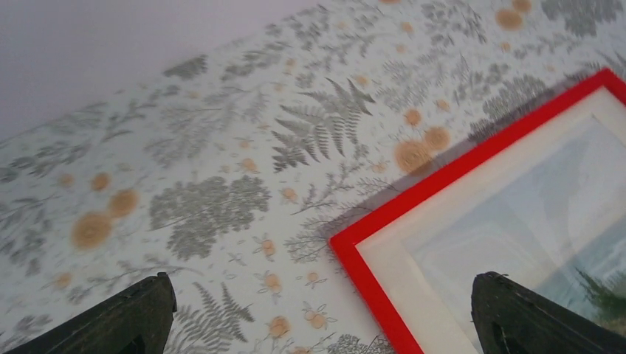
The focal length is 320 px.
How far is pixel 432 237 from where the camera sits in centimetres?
34.7

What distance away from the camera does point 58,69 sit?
0.333 meters

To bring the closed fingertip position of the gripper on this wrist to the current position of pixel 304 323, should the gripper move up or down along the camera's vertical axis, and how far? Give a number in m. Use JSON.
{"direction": "down", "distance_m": 0.110}

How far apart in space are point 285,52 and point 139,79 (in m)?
0.188

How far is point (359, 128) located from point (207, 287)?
0.246 m

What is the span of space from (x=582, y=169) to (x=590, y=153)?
2.7cm

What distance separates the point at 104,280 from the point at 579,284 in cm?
49.1

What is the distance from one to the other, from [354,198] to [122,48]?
30.9cm

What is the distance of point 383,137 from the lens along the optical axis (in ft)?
1.274

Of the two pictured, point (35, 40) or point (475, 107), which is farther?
point (475, 107)

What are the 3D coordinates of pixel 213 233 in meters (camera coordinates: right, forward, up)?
(-0.107, 0.339, -0.061)

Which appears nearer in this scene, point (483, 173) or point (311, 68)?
point (483, 173)

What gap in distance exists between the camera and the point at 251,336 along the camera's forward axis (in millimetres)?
307

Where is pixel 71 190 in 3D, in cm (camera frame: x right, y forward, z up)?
(-26.7, 34.9, -1.6)

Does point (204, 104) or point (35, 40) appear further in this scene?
point (204, 104)

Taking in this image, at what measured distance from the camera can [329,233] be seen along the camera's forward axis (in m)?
0.345

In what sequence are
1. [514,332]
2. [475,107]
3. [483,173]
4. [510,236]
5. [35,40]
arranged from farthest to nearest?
[475,107] → [483,173] → [510,236] → [35,40] → [514,332]

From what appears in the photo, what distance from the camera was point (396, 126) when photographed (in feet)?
1.293

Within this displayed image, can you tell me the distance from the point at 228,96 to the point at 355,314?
291mm

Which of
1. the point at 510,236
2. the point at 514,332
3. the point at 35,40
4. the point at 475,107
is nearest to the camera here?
the point at 514,332

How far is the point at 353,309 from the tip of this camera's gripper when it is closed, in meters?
0.248

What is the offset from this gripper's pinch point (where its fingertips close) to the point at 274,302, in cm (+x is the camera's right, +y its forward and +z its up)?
(-4.2, 22.3, -9.1)

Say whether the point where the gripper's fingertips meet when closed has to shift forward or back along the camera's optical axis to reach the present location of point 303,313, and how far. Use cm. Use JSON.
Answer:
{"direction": "forward", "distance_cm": 22.0}

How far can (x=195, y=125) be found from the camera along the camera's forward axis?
1.257ft

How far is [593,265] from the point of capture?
1.121 ft

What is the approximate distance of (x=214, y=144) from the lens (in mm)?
375

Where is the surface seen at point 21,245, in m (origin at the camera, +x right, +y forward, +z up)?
(-0.303, 0.326, -0.071)
